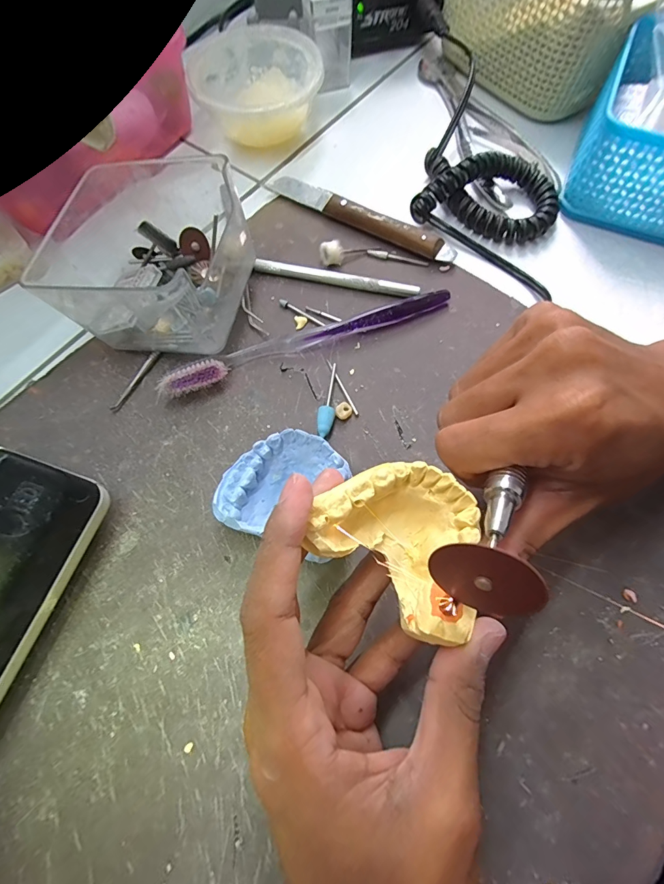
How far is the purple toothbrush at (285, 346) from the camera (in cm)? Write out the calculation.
Edge pixels: (156, 390), (449, 292)
Actual span across the line of sight ≈ 19.4 cm
Apparent span = √((449 − 156)² + (390 − 292)²) = 309 px
Focal length ≈ 400 px
Distance from the camera = focal length × actual span / apparent span = 400 × 19.4 / 309 = 25.1 cm
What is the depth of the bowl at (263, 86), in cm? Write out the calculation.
Edge pixels: (186, 77), (324, 77)
Actual span across the line of sight ≈ 11.1 cm
Apparent span = 324 − 186 = 138 px
Distance from the camera = focal length × actual span / apparent span = 400 × 11.1 / 138 = 32.2 cm
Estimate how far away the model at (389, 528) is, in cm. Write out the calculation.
Edge pixels: (421, 462), (421, 642)
Actual span across the line of sight ≈ 6.6 cm
Apparent span = 642 − 462 = 180 px
Distance from the camera = focal length × actual span / apparent span = 400 × 6.6 / 180 = 14.7 cm
